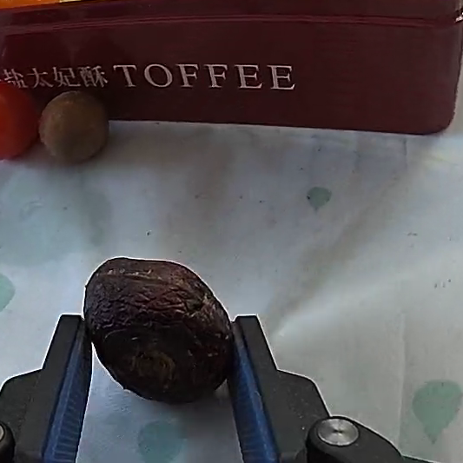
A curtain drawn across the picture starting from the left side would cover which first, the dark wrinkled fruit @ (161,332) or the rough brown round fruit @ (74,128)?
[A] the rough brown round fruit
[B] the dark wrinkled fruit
A

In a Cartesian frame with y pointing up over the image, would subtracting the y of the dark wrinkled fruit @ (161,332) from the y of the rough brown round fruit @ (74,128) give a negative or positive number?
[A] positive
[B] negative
A

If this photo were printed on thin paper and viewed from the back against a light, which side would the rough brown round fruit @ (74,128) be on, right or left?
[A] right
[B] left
A

